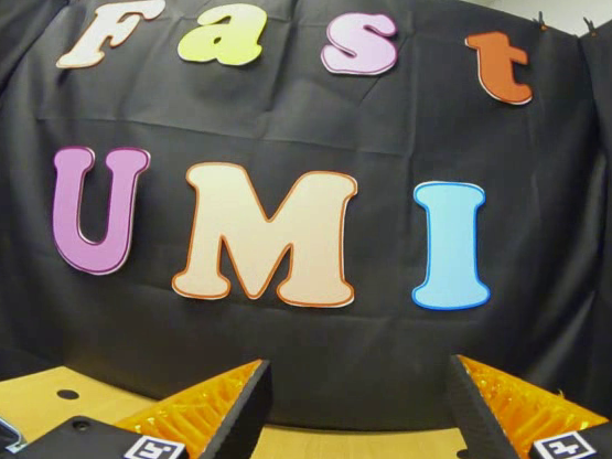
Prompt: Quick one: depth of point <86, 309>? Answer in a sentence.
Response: Point <86, 309> is at a depth of 66.2 centimeters.

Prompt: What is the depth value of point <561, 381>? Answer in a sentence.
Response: Along the camera's viewing axis, point <561, 381> is 66.5 centimeters out.

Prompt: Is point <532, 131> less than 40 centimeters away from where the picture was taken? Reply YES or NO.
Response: NO

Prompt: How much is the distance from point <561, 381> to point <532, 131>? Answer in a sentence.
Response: Measured in 3D, the distance from point <561, 381> to point <532, 131> is 75.6 centimeters.

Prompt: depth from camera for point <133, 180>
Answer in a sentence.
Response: From the viewpoint of this photo, point <133, 180> is 67.4 centimeters away.

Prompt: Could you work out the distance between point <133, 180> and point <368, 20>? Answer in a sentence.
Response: distance from point <133, 180> to point <368, 20> is roughly 73.7 centimeters

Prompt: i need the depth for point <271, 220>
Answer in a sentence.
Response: The photo places point <271, 220> at a depth of 68.7 centimeters.

